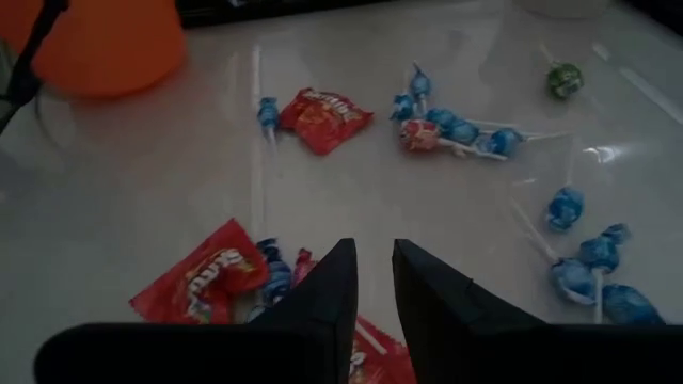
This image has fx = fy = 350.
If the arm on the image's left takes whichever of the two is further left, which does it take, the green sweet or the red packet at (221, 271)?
the red packet
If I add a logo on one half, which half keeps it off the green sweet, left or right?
left
